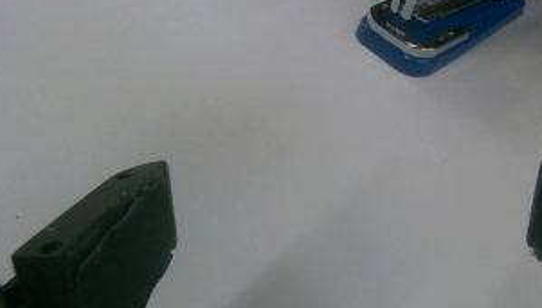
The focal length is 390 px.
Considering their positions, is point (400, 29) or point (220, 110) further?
point (400, 29)

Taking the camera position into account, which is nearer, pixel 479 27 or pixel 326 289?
pixel 326 289

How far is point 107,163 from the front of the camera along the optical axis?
18.2 centimetres

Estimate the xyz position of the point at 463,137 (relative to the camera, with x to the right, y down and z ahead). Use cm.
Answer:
(10.1, -0.9, 19.6)

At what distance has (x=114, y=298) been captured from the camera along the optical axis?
70mm

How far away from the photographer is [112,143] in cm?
19.0

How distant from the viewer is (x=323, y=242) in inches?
6.25

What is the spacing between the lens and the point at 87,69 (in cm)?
22.1

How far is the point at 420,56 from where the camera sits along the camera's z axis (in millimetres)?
219

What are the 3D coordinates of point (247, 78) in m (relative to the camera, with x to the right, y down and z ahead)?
(-0.012, -0.042, 0.220)

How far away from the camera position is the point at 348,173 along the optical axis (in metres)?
0.18

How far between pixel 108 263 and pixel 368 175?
0.13 metres

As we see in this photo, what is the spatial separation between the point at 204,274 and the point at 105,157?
74 millimetres

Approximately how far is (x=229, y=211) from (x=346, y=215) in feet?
0.16

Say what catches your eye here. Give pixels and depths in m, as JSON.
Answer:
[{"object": "stapler", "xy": [443, 24], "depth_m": 0.231}]

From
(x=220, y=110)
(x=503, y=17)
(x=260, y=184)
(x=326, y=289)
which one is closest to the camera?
(x=326, y=289)

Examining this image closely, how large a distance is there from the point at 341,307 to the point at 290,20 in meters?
0.18

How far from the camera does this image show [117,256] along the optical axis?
0.234 ft
